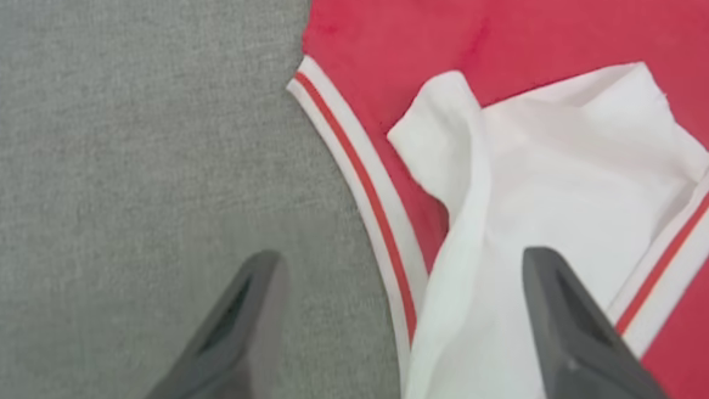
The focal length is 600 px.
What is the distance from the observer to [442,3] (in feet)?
0.81

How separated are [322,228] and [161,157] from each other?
0.244 ft

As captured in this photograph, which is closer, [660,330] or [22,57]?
[660,330]

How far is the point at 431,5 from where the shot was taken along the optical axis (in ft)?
0.81

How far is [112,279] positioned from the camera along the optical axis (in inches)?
9.22

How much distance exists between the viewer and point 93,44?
274 millimetres

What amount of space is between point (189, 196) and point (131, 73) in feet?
0.22

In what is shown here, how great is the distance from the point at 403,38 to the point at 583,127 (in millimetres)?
82

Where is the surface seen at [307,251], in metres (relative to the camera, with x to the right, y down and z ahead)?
(-0.018, 0.020, 0.230)

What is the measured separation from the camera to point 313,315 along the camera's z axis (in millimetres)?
222

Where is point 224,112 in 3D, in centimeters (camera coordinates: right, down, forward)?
(-5.4, -3.7, 25.5)

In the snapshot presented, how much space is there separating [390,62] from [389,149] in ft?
0.13

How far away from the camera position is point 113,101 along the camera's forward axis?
0.26 m

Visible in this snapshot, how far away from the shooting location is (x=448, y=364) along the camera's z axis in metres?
0.20

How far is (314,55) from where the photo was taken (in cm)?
24.6

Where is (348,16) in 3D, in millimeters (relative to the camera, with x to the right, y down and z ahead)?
(-3, -78, 252)

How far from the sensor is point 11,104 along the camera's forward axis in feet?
0.88

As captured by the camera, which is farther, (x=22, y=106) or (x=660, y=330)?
(x=22, y=106)

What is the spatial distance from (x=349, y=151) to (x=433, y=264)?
0.05 meters

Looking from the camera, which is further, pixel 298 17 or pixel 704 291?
pixel 298 17
